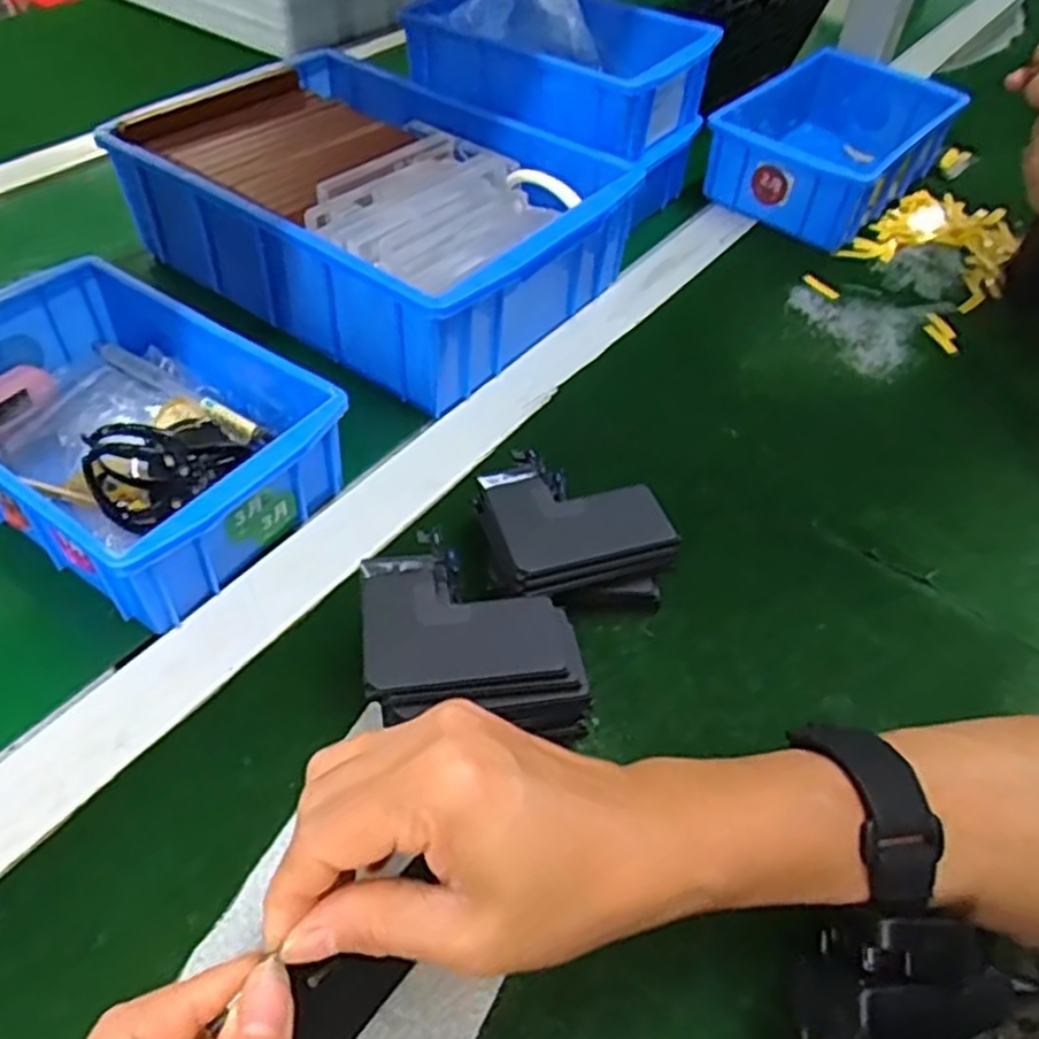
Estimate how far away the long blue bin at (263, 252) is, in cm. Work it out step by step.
Edges: (106, 124), (586, 306)
True size: about 34.4 cm
Apparent size = sqrt((586 - 106)^2 + (306 - 124)^2) = 513 px
Focal length: about 830 px
Distance from the camera = focal length * true size / apparent size = 830 * 34.4 / 513 = 55.7 cm
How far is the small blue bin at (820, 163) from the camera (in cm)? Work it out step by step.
Edges: (722, 106), (908, 190)
True size: about 17.2 cm
Apparent size = sqrt((908 - 722)^2 + (190 - 106)^2) = 204 px
Distance from the camera = focal length * true size / apparent size = 830 * 17.2 / 204 = 70.0 cm
